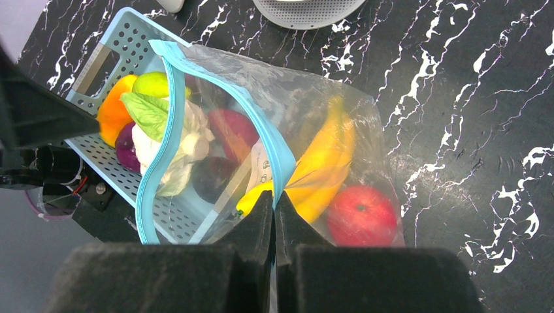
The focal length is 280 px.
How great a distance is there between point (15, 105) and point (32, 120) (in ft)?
0.057

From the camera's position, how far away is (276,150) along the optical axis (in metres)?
0.092

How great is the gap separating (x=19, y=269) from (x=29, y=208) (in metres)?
0.110

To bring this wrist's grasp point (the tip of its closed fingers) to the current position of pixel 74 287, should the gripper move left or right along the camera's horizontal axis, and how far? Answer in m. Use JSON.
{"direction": "left", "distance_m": 0.021}

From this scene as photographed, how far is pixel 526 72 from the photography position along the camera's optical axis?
1.068 ft

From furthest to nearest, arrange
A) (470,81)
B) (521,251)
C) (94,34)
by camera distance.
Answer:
(94,34) → (470,81) → (521,251)

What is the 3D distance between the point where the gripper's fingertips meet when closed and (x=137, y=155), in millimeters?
254

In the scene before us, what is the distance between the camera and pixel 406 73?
1.188 ft

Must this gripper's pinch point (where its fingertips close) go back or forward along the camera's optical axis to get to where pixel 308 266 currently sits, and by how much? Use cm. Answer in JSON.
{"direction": "back", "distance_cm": 11.5}

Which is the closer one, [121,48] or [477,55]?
[477,55]

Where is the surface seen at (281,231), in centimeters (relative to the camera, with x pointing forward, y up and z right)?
(9.1, -2.3, 0.1)

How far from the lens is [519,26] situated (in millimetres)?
333

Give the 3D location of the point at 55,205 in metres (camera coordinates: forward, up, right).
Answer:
(0.498, -0.081, -0.394)

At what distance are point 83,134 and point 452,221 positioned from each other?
0.424 m

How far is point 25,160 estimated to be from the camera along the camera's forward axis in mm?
389

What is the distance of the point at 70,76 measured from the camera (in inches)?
20.79

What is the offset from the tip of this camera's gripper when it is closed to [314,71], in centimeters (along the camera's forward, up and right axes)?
(24.7, 14.3, 5.4)

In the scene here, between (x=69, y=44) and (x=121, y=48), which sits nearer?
(x=121, y=48)

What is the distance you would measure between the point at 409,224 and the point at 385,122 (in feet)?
0.424

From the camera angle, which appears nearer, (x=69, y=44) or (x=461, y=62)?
(x=461, y=62)

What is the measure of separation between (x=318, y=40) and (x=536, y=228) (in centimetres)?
34.5

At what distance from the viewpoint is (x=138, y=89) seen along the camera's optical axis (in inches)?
15.10

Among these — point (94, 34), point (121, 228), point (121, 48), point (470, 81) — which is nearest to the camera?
point (470, 81)

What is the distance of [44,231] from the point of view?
50.1cm

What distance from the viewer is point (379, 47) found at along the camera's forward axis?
1.231ft

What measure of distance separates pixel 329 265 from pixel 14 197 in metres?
0.713

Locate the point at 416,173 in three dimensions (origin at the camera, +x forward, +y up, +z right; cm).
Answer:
(34.5, -1.7, 17.0)
